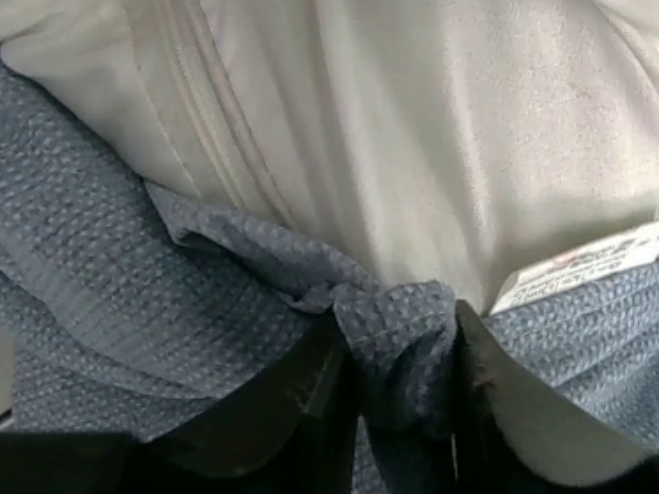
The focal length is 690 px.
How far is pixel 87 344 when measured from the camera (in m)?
0.154

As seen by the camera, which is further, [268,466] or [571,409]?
[571,409]

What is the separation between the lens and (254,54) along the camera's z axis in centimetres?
14.2

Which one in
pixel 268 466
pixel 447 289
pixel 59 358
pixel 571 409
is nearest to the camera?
pixel 268 466

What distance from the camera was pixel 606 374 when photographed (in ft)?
0.581

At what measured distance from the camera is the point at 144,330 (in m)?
0.144

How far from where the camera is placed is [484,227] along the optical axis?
0.147 m

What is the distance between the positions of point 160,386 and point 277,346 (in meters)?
0.030

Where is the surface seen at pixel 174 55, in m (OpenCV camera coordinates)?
(-0.031, -0.039, 0.143)

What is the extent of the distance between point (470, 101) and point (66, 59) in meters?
0.084

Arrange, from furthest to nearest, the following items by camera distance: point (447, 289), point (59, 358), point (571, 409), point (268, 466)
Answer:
1. point (59, 358)
2. point (447, 289)
3. point (571, 409)
4. point (268, 466)

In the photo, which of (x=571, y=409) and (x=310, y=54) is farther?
(x=310, y=54)

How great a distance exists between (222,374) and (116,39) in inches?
2.81

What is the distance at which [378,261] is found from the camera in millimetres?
145

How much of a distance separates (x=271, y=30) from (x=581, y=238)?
8.2 cm

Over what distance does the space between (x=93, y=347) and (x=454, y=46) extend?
10.0 centimetres

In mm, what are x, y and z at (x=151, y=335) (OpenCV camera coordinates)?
(-36, 18, 144)

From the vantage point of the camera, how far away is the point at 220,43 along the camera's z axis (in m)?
0.142

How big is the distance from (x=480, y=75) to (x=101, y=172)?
8.2 centimetres

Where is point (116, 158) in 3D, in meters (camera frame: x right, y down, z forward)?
(-0.046, -0.019, 0.154)

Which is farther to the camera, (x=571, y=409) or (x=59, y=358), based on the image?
(x=59, y=358)

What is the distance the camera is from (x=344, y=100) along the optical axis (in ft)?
0.460

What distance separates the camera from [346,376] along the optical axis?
4.75 inches
